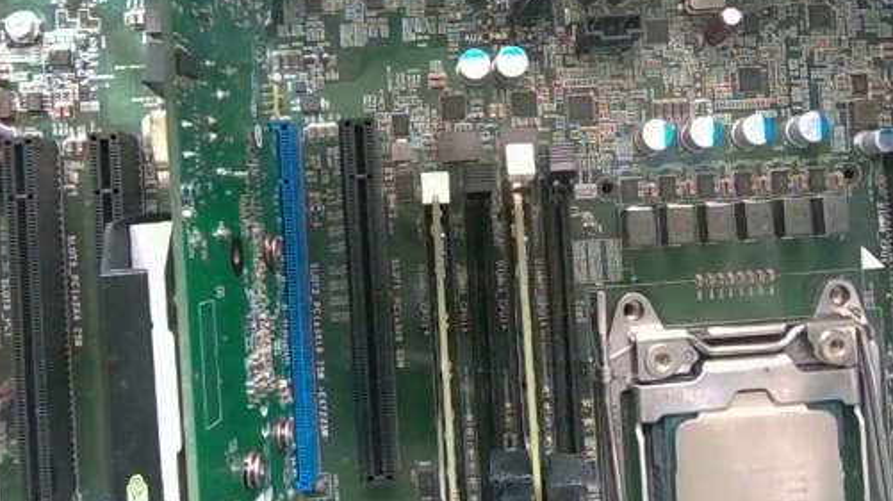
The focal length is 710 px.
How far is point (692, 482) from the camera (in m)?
0.179
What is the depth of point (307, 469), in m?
0.171
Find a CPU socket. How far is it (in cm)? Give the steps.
Location: (754, 460)
Edge pixels: (607, 450), (890, 433)
Size in pixels = sqrt((890 - 607)**2 + (450 - 433)**2) = 284 px
True size ~ 7.7 cm
Distance from the camera = focal length * true size / size in pixels = 710 * 7.7 / 284 = 19.2 cm
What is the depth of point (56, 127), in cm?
17.8
